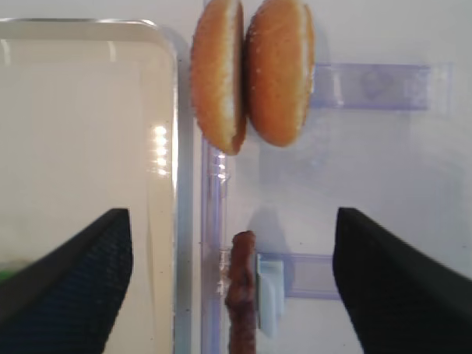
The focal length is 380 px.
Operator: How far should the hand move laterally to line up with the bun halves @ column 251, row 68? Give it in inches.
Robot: right 0.4 in
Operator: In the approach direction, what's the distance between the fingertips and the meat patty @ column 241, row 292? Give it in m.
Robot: roughly 0.064 m
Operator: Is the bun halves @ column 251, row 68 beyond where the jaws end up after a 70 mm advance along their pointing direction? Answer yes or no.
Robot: yes
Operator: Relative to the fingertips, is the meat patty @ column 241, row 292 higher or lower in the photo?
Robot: lower
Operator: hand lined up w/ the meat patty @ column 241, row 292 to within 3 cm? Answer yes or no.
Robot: no
